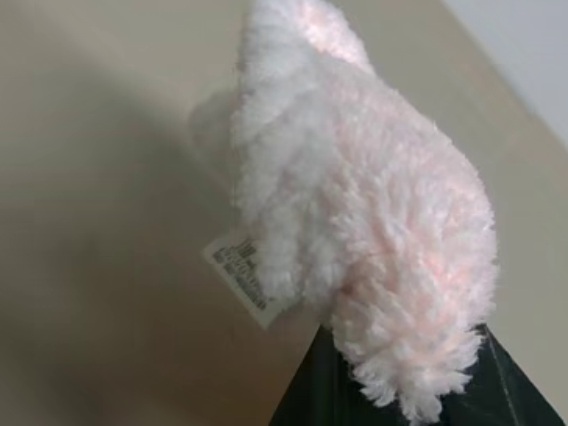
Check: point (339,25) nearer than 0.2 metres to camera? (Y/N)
Y
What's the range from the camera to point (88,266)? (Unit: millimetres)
about 148 millimetres
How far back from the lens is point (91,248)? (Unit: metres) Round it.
about 0.15 metres
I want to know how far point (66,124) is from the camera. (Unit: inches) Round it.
about 7 inches
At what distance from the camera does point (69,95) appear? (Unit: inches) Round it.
about 7 inches
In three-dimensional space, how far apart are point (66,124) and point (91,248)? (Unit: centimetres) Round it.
about 4 centimetres
